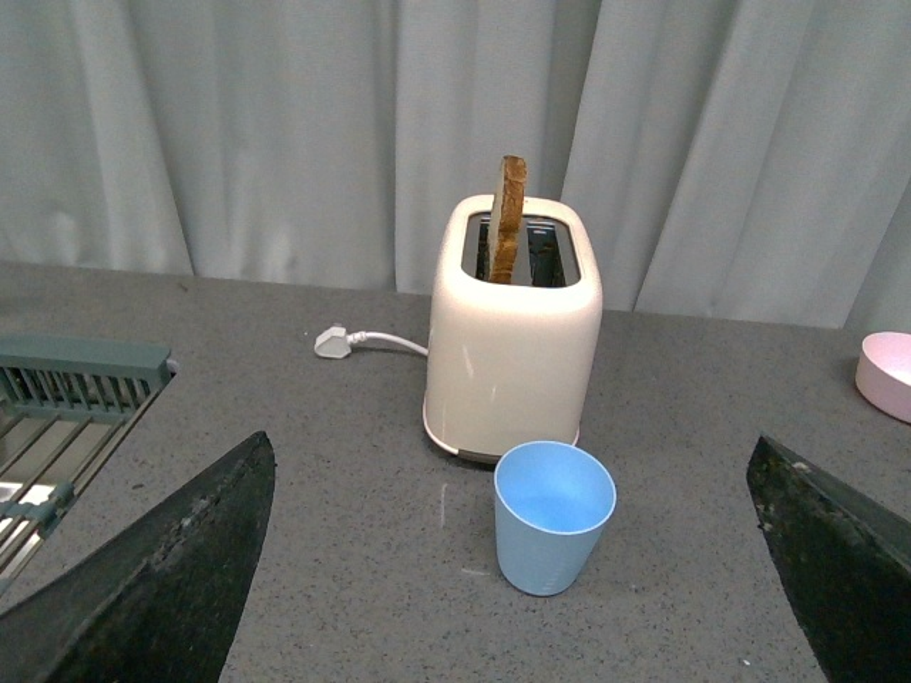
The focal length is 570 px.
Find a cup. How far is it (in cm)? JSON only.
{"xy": [555, 491], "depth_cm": 41.1}
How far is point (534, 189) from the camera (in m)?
0.65
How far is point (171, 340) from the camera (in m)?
0.62
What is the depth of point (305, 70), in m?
0.60
